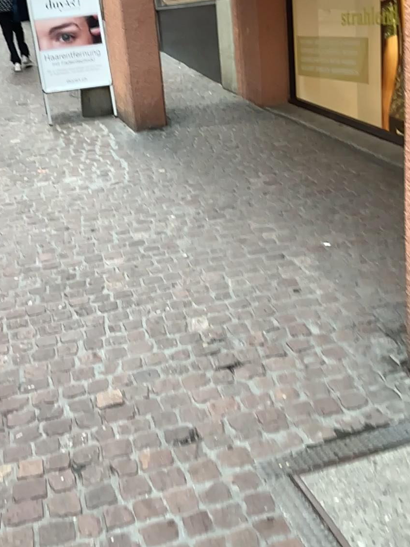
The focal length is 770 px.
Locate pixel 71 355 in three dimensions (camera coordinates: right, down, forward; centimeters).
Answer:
(-54, 33, 314)

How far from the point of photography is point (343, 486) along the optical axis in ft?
7.57

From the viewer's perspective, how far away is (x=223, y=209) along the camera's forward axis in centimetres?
449

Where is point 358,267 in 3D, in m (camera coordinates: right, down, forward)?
(0.72, -0.03, 3.64)

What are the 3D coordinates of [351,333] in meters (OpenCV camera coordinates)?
(0.59, 0.24, 3.11)

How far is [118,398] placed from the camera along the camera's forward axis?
9.28ft

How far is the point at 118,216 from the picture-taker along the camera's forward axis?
178 inches

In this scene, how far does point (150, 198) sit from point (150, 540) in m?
2.86

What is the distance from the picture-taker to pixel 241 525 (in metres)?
2.19

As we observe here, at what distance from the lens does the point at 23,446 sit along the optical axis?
261cm

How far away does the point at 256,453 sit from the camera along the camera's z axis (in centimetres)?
248

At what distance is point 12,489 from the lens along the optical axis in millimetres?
2406

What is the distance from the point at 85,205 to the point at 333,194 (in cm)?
150

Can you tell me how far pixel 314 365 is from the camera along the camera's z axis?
2.92m
